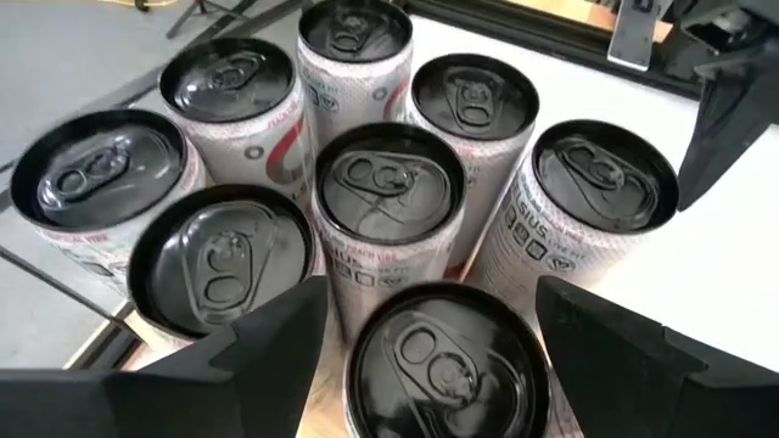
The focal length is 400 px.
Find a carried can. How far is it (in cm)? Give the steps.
Position in the image: (110, 168)
Edges: (58, 248), (156, 114)
Size in the image = √((156 − 58)² + (248 − 114)²) = 166 px
True size ≈ 5.6 cm
Depth = focal length × true size ÷ size in the image = 400 × 5.6 ÷ 166 = 13.5 cm
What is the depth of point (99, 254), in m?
0.128
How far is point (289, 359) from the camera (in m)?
0.078
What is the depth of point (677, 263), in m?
0.363
